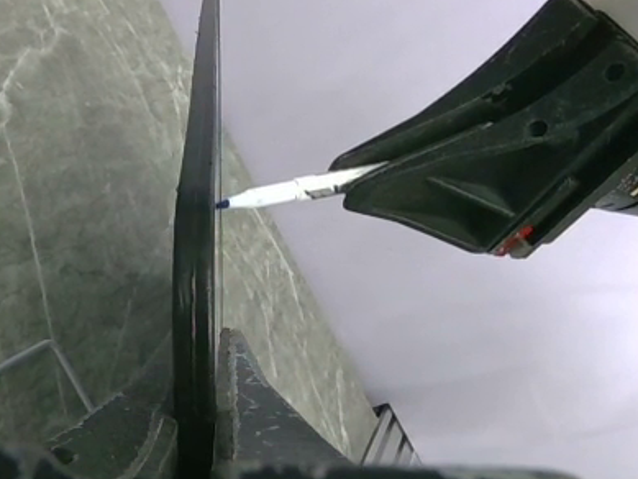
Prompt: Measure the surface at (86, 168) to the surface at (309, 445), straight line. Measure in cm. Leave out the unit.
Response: 45.4

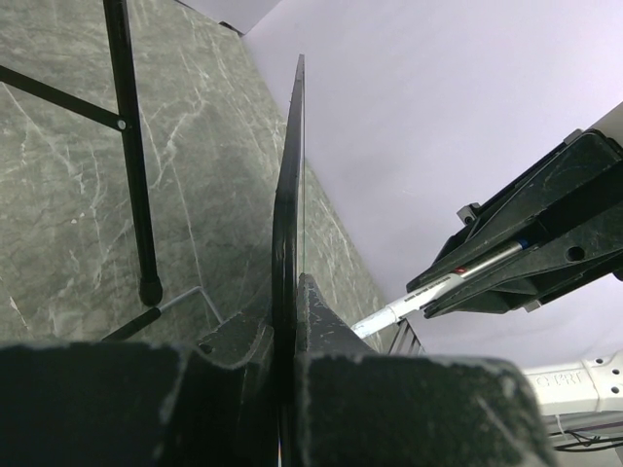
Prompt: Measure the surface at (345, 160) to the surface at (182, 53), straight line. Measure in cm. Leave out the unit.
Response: 36.6

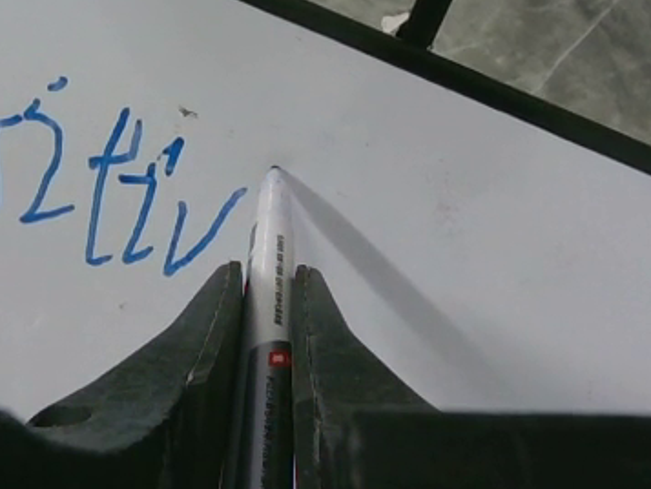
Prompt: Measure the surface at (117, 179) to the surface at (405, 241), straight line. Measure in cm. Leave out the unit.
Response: 8.7

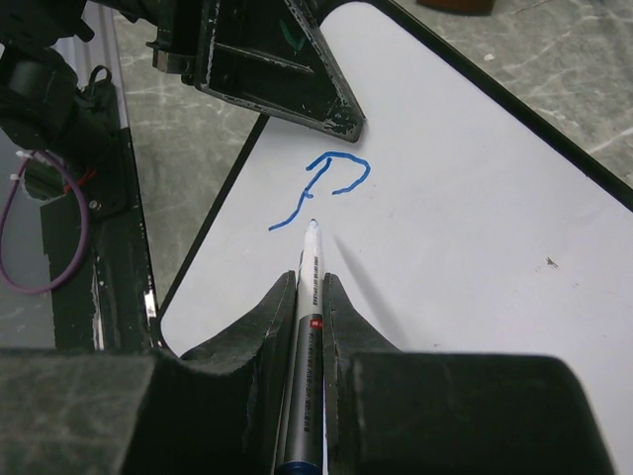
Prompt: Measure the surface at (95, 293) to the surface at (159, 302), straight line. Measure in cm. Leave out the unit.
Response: 7.8

